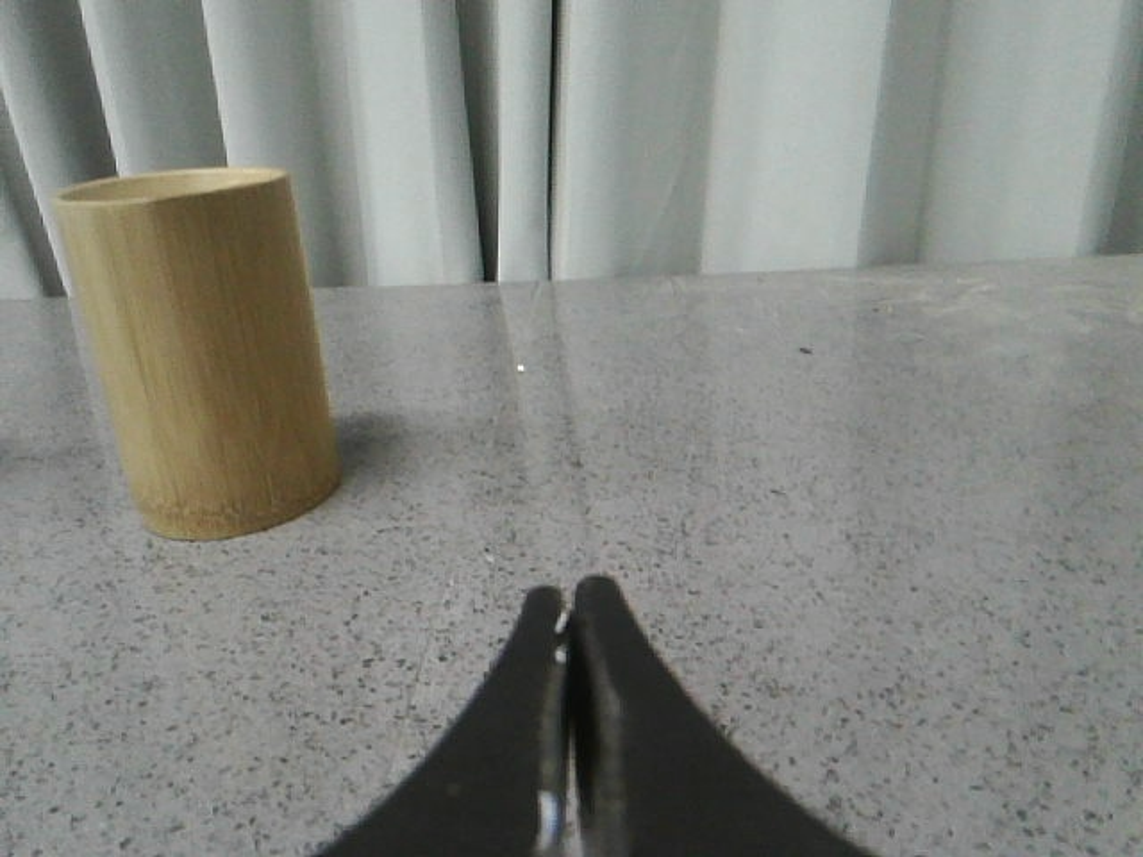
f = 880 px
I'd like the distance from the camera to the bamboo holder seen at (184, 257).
0.293 meters
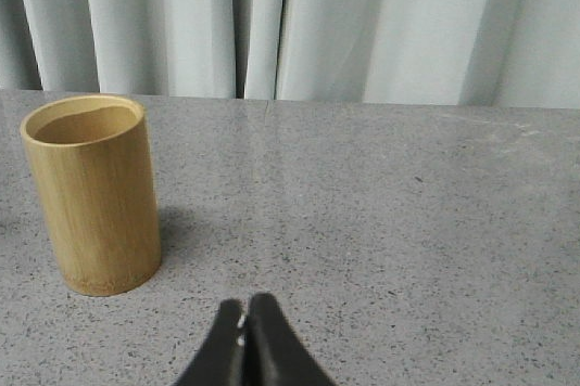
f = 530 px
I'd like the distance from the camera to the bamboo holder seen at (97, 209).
0.355 meters
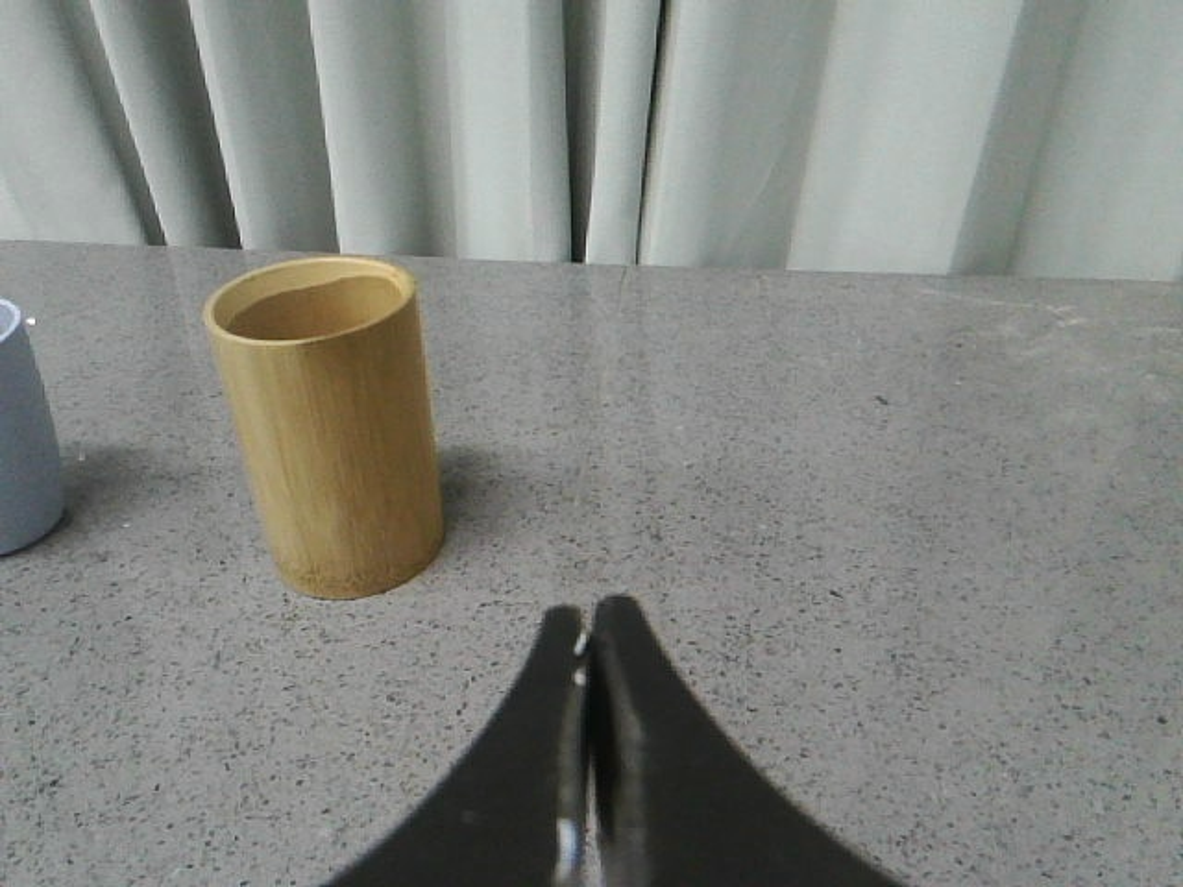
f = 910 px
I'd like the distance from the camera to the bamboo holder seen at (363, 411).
0.353 meters
